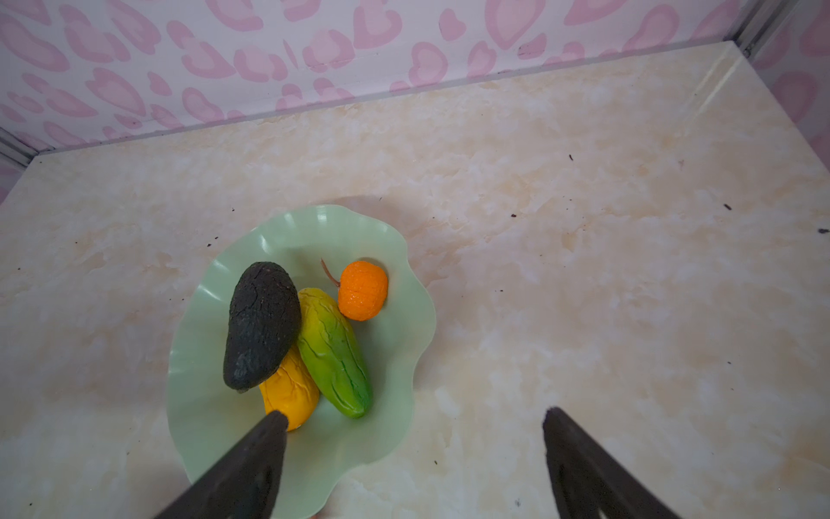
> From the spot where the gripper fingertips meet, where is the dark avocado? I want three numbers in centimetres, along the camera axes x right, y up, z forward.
(-10.8, 0.5, 11.9)
